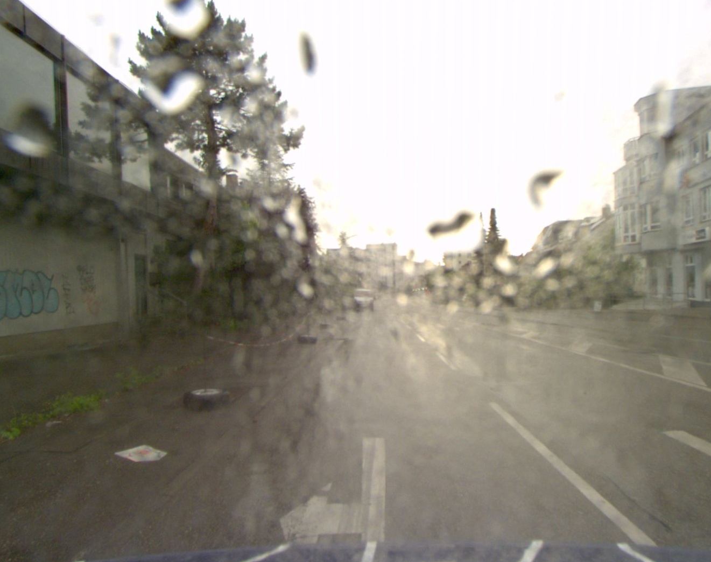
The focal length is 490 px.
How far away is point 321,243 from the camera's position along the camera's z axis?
31486mm

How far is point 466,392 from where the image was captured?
8.05 meters

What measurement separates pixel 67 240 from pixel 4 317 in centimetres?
306

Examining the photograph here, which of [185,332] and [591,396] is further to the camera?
[185,332]

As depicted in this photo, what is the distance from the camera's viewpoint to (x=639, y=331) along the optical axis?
17092mm

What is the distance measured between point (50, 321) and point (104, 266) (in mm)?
3012

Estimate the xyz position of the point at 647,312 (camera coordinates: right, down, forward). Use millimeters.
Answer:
(15131, 1656, 24697)

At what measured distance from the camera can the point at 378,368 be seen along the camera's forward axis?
36.0 ft

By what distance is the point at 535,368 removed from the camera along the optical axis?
1014 cm

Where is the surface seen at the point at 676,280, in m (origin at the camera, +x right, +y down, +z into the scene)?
(18.60, 0.00, 27.55)

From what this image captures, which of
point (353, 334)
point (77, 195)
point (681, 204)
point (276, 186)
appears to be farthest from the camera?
point (276, 186)

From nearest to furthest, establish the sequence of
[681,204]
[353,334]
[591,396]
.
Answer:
1. [591,396]
2. [353,334]
3. [681,204]

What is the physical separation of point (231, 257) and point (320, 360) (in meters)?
9.49

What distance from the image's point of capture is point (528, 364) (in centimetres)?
1052

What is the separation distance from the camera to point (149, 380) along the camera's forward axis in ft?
30.6

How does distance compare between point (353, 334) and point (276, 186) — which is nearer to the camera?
point (353, 334)

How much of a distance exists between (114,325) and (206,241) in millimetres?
4699

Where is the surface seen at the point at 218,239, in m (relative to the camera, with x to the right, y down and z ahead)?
(-5.59, -1.66, 20.58)

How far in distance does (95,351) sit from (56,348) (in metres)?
1.07

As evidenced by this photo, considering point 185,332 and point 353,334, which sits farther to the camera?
point 353,334

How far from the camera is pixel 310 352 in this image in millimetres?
14096

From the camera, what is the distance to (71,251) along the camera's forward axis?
13.9 m

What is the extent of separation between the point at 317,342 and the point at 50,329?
309 inches
